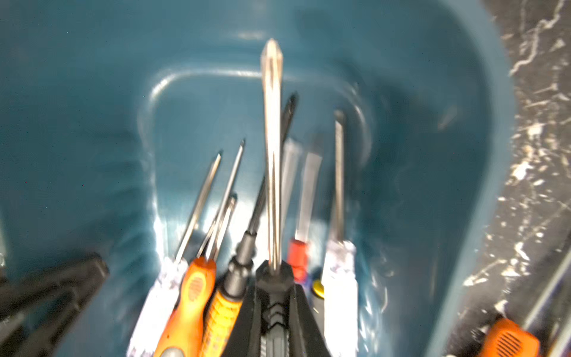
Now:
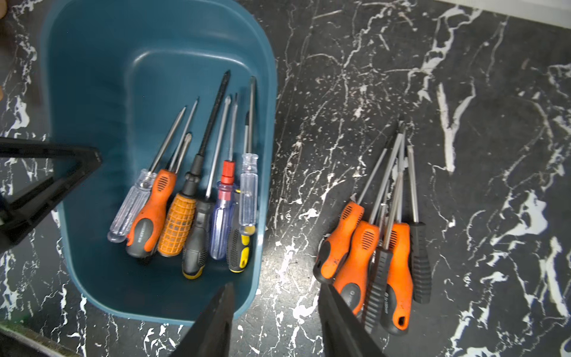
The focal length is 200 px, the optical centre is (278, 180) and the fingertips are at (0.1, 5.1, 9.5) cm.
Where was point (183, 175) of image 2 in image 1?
[225, 263]
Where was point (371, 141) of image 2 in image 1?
[543, 220]
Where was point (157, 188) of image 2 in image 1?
[188, 295]
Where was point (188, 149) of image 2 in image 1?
[231, 222]
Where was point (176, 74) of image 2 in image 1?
[214, 105]
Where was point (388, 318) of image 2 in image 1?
out of view
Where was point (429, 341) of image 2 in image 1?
out of view
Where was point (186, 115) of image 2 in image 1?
[223, 168]
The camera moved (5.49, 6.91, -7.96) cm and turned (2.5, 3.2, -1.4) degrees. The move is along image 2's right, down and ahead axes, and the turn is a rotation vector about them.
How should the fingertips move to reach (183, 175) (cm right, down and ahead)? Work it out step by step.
Match in image 1: (225, 263)
Lens distortion: small
With the camera's turn undone = (225, 263) rotated by (-2.5, -3.2, 1.4) degrees = (209, 273)
Parallax in y = 273 - 175 = 98 px
Pixels from centre = 273 - 180 = 93 px
Depth = (focal length × move down - pixels from centre × move ahead) / parallax = (200 × 6.91 - 93 × (-7.96)) / 98 = (1382 - (-740.28)) / 98 = 2122.28 / 98 = 21.7 cm
Right of the camera = (x - centre x) × depth / focal length = (183 - 278) × 21.7 / 200 = -10.3 cm
Down from the camera = (y - centre y) × depth / focal length = (175 - 180) × 21.7 / 200 = -0.5 cm
From the fingertips = (right, down, depth) - fingertips = (-10.3, -0.5, 21.7) - (0.1, 5.1, 9.5) = (-10.4, -5.6, 12.2) cm
Between the fingers? no
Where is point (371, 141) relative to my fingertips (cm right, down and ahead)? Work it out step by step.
Match in image 1: (543, 220)
Lens distortion: small
With the camera's turn undone = (543, 220) rotated by (-2.5, -3.2, 1.4) degrees = (516, 232)
Parallax in x = 516 - 371 = 145 px
Pixels from centre = 516 - 278 = 238 px
Depth = (focal length × move right - pixels from centre × move ahead) / parallax = (200 × 5.49 - 238 × (-7.96)) / 145 = (1098 - (-1894.48)) / 145 = 2992.48 / 145 = 20.6 cm
Right of the camera ≈ 9.6 cm
Down from the camera ≈ -3.8 cm
From the fingertips = (right, down, depth) - fingertips = (9.6, -3.8, 20.6) - (0.1, 5.1, 9.5) = (9.5, -8.9, 11.1) cm
Between the fingers? no
